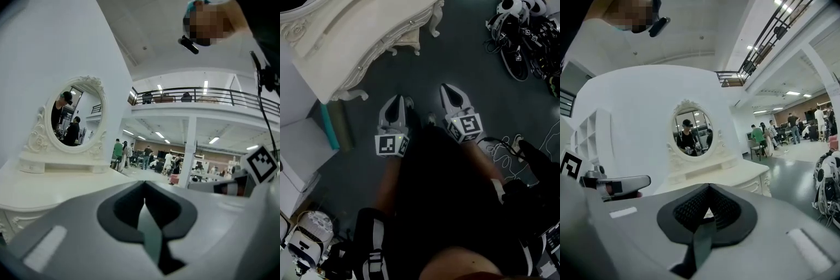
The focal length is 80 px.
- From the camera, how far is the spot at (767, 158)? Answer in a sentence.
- The estimated depth of the spot at (767, 158) from the camera is 2.36 meters.
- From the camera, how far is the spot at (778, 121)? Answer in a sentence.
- The estimated depth of the spot at (778, 121) from the camera is 3.81 meters.
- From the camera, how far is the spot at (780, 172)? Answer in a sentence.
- The estimated depth of the spot at (780, 172) from the camera is 1.34 meters.
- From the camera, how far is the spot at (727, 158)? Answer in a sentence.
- The estimated depth of the spot at (727, 158) from the camera is 0.81 meters.
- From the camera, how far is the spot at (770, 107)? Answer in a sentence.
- The estimated depth of the spot at (770, 107) from the camera is 3.73 meters.
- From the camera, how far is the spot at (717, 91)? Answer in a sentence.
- The estimated depth of the spot at (717, 91) from the camera is 0.94 meters.
